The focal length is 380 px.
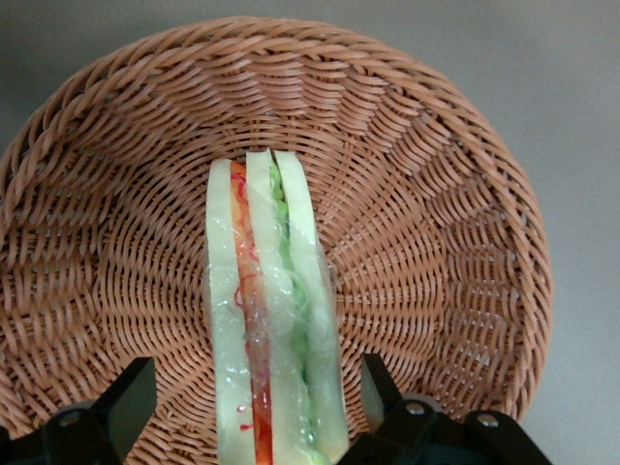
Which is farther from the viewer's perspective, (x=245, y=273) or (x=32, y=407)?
(x=32, y=407)

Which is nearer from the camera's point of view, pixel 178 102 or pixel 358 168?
pixel 178 102

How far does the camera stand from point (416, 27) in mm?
220

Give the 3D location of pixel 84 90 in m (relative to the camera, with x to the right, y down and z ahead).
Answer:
(-0.101, -0.065, 0.166)

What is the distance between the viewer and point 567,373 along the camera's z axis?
0.264 metres

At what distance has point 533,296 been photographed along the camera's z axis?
191 mm

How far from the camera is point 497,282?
8.12 inches

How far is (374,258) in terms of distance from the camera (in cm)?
23.1

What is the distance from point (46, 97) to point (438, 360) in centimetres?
28.5

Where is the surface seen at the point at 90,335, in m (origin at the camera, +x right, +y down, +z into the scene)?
(-0.133, 0.059, 0.223)

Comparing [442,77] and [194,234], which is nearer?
[442,77]

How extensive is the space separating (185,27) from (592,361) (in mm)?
325

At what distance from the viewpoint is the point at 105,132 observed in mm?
184

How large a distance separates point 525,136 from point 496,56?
0.169 feet

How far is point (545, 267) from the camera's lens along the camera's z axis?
191 millimetres

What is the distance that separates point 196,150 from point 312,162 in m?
0.067

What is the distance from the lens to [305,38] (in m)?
0.171

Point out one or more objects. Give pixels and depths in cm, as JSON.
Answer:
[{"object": "sandwich", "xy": [266, 320], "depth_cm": 15.6}, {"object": "reddish-brown wicker basket", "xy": [436, 194], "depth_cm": 21.9}]
